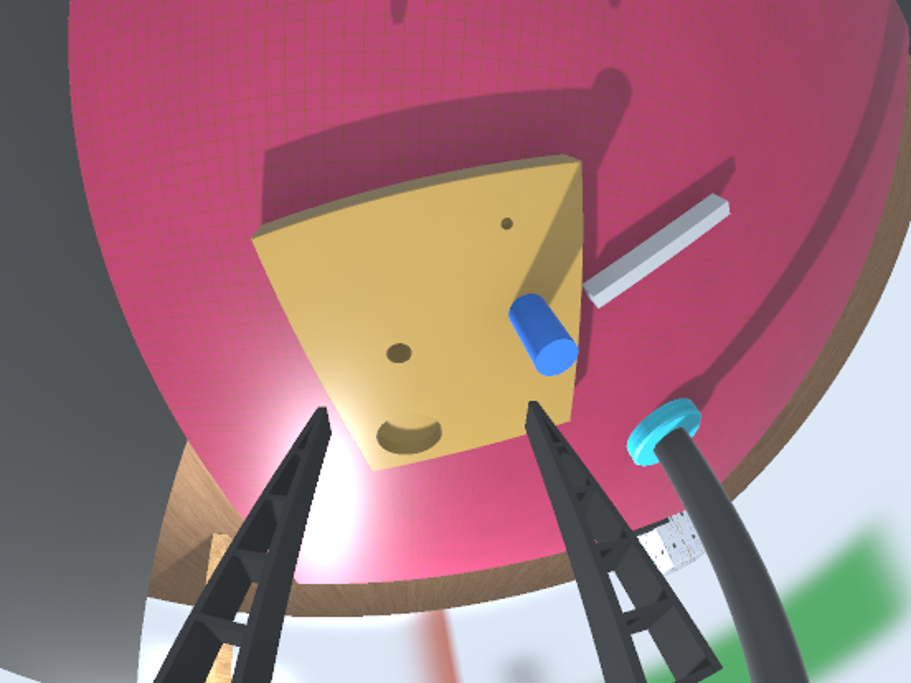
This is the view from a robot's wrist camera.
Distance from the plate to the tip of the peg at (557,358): 4.1 centimetres
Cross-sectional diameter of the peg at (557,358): 2.2 centimetres
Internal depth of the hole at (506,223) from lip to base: 0.6 centimetres
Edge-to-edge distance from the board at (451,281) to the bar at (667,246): 1.0 centimetres
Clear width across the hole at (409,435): 4.5 centimetres
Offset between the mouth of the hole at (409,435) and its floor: 1.0 centimetres
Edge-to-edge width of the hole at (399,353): 1.4 centimetres
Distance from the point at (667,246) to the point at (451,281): 13.6 centimetres
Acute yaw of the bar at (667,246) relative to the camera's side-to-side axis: 34 degrees
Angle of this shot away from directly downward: 39 degrees
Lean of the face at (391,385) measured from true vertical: 90 degrees
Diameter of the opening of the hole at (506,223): 0.6 centimetres
